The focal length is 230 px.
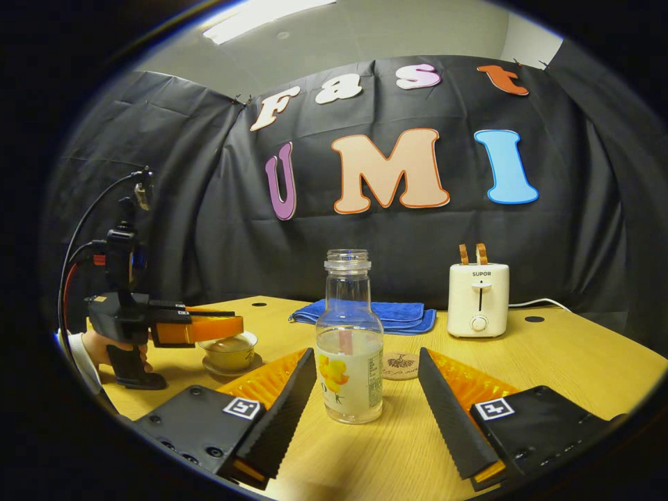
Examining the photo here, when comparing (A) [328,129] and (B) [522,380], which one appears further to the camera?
(A) [328,129]

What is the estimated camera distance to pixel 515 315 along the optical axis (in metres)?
0.359

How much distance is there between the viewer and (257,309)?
0.611m

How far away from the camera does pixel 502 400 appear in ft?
0.168

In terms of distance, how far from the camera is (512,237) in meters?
0.405

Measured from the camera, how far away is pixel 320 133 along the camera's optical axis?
680 millimetres

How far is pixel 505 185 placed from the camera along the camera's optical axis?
405 millimetres

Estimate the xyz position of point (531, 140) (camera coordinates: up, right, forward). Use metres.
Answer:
(0.354, 0.507, 0.344)

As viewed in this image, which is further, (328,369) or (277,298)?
(277,298)

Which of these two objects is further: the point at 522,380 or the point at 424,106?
the point at 424,106

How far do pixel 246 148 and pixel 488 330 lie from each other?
1081mm

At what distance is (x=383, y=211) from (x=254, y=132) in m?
0.771

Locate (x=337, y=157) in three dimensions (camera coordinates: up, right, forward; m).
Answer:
(0.323, 0.000, 0.634)

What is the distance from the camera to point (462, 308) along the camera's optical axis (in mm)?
309

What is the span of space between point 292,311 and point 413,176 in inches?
20.50

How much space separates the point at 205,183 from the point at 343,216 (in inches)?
24.62

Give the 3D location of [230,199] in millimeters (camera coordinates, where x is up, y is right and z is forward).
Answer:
(233, -428, 820)

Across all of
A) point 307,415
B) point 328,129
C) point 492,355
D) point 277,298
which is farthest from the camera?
point 277,298

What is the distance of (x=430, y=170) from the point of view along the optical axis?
0.501 metres

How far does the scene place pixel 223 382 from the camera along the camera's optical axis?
0.202 meters

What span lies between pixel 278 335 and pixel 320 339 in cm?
29.7

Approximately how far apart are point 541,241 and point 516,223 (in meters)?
0.086

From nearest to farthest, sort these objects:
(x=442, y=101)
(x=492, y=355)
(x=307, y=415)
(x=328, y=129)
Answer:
1. (x=307, y=415)
2. (x=492, y=355)
3. (x=442, y=101)
4. (x=328, y=129)
